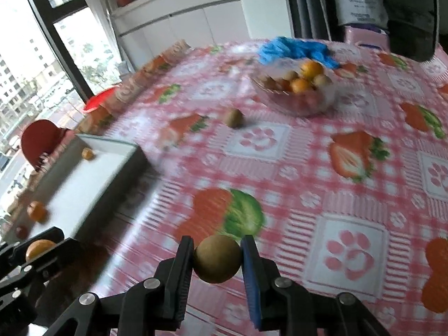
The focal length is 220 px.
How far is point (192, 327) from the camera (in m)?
0.16
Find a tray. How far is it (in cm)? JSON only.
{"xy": [80, 193], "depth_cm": 30.4}
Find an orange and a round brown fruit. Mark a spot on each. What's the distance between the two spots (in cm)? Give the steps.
Orange: pixel (310, 68), depth ~ 26.1 cm
Round brown fruit: pixel (218, 258), depth ~ 10.2 cm
Gap in the image plane ~ 24.9 cm
Depth gap = 26.1 - 10.2 = 15.9 cm
Distance = sqrt(gap in the image plane**2 + depth gap**2) = sqrt(24.9**2 + 15.9**2) = 29.5 cm
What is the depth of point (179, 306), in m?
0.07
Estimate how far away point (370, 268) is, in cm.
14.2
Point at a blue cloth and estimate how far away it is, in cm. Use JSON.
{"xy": [280, 48], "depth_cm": 39.4}
